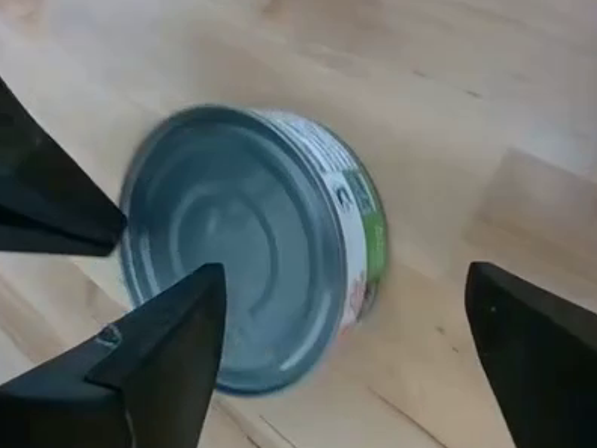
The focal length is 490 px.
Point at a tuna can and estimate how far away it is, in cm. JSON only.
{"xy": [251, 193], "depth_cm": 13.3}
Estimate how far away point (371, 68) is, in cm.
14.5
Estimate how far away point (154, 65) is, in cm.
19.2
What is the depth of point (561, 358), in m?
0.07
